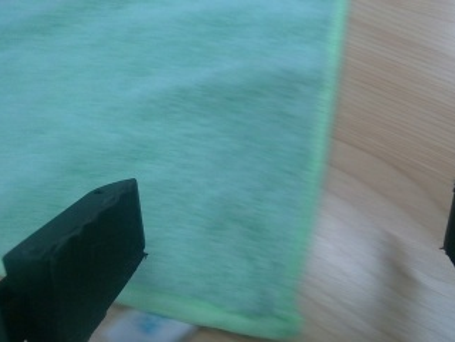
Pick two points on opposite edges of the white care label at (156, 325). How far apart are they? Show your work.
Actual size: about 3.0 cm
Edges: (110, 325), (194, 325)
Size in pixels = 194 - 110 = 84 px
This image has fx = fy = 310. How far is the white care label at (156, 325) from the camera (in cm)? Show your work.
Depth = focal length * actual size / size in pixels = 310 * 3.0 / 84 = 11.1 cm
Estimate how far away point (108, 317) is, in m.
0.11
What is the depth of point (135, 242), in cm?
8.0
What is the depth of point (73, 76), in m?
0.16
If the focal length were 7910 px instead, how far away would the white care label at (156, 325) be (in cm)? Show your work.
Depth = focal length * actual size / size in pixels = 7910 * 3.0 / 84 = 282.5 cm
